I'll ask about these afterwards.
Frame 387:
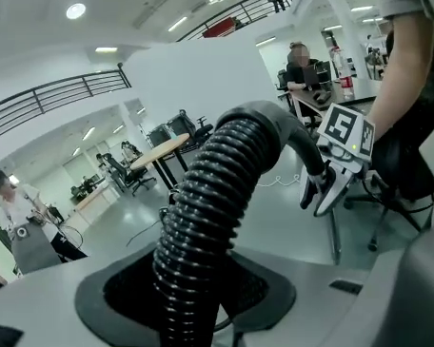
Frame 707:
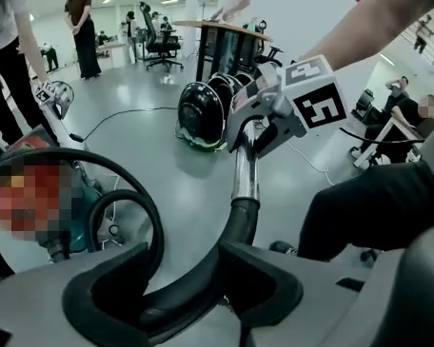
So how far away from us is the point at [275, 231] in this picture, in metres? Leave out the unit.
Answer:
0.75
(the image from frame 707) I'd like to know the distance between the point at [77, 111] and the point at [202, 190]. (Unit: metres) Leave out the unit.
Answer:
1.52
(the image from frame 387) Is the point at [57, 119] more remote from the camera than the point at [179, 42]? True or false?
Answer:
False.
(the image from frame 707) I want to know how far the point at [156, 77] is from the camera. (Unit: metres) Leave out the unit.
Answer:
1.79
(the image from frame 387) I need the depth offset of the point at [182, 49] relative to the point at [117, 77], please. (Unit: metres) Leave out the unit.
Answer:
-0.54
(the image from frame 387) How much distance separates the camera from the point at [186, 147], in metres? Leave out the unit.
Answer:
4.18
